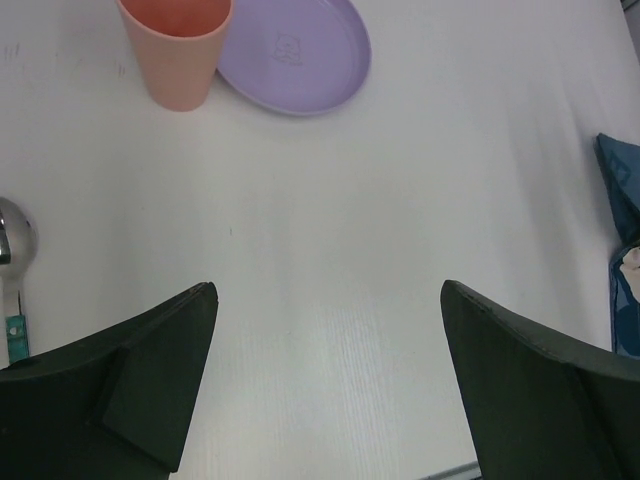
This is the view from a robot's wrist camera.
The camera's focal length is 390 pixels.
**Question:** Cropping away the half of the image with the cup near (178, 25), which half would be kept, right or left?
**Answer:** right

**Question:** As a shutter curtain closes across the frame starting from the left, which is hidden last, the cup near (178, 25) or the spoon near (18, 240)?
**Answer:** the cup

